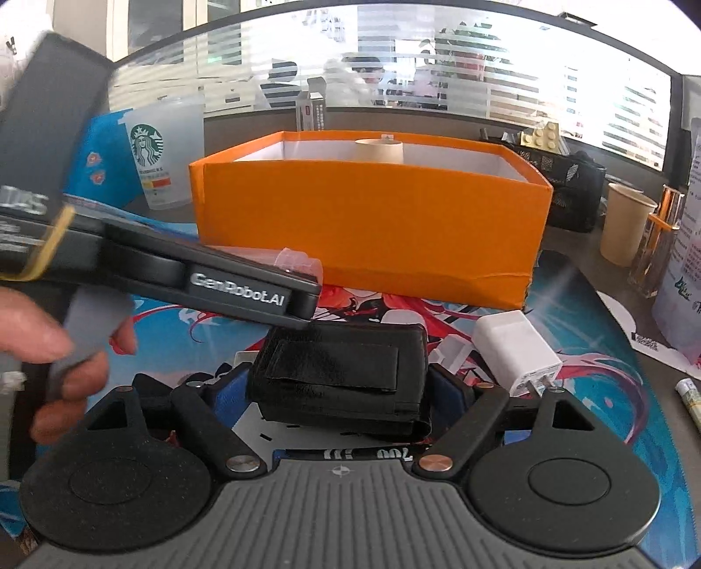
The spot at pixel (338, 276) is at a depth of 10 inches.
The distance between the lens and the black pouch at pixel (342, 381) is 5 inches.
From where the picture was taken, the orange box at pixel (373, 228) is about 9 inches away.
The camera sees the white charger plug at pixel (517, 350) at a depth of 7 inches.
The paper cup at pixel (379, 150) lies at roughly 13 inches from the camera.
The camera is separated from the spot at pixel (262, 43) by 19 inches.
